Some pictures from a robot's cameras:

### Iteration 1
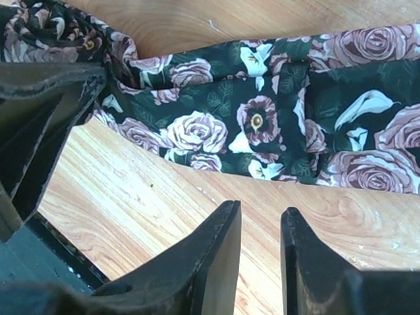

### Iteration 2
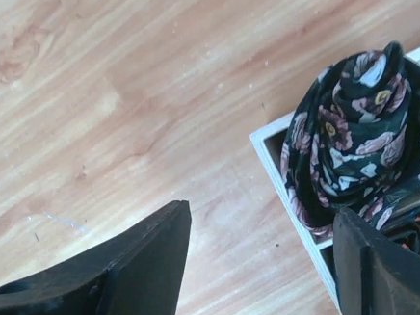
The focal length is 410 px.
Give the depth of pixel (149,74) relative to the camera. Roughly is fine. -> 32 centimeters.
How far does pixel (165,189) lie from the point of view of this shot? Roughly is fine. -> 33 centimeters.
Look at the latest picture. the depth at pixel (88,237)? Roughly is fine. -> 36 centimeters.
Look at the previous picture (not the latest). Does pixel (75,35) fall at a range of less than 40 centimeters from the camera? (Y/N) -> Y.
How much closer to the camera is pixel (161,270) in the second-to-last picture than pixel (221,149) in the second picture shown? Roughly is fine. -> 22 centimeters.
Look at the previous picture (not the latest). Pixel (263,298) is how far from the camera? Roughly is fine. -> 23 centimeters.
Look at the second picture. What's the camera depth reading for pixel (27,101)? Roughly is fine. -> 35 centimeters.
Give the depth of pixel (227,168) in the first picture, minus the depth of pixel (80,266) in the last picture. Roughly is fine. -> 11 centimeters.
